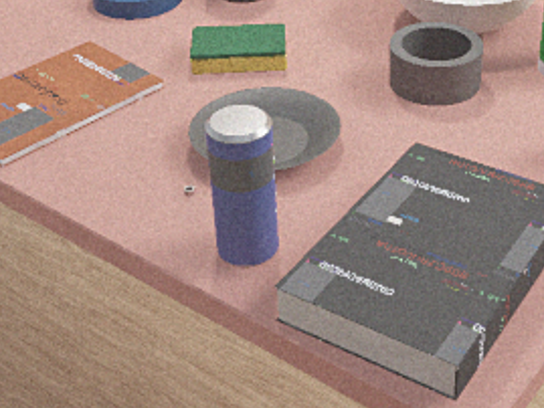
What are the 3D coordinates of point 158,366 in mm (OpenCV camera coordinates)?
(-180, 259, 1664)

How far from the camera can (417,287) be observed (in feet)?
2.543

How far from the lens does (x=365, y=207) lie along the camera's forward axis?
85.8 cm

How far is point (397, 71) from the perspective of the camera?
1.049 metres

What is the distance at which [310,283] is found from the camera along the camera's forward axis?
0.786m

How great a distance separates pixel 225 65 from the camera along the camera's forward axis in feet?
3.648

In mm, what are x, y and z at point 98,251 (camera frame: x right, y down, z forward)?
(-155, 41, 920)

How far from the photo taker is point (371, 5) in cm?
123.9

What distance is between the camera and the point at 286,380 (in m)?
1.623

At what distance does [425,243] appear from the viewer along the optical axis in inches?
32.11

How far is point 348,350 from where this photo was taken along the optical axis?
77.6 cm
